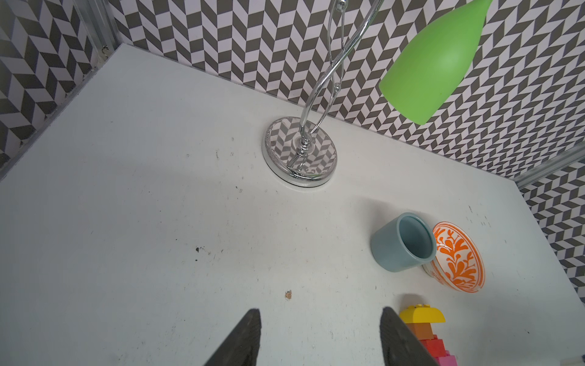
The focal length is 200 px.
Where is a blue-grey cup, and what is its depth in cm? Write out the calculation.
Position in the image: (403, 244)
Edges: (377, 262), (430, 229)
Size in the image = sqrt((430 - 377)^2 + (262 - 229)^2) = 62 px
Actual size ≈ 9.8 cm
Depth = focal length * actual size / size in the image = 200 * 9.8 / 62 = 31.6 cm
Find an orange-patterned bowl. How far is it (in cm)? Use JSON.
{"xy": [455, 267], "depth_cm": 38.7}
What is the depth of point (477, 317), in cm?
37.8
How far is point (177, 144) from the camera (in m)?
0.321
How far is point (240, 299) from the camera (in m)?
0.256
